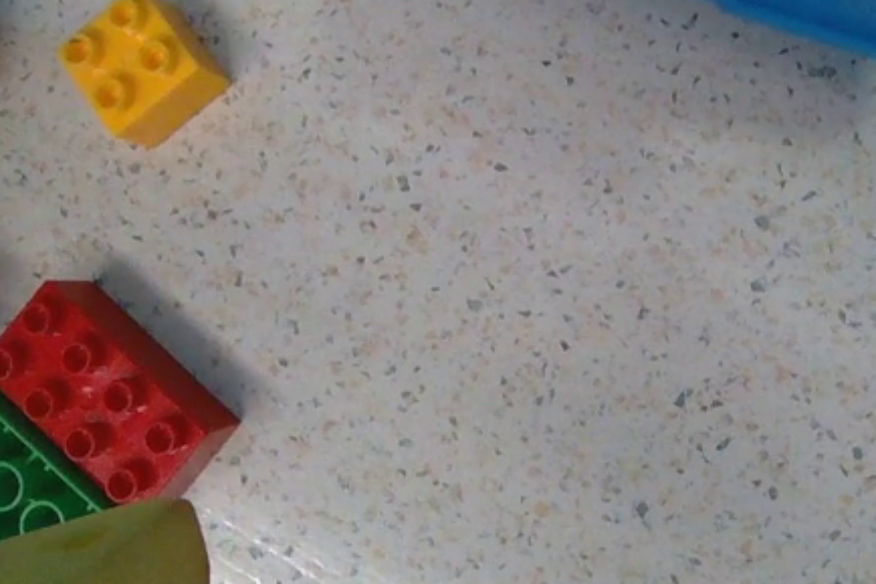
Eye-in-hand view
Q: To tow the small yellow lego near (146, 63) closer to the centre of the photo, which side of it should the rope be tied to, left or right?
A: right
Q: Say someone nudges the red lego near (105, 388) straight toward the middle of the picture. Would it slide left or right?
A: right
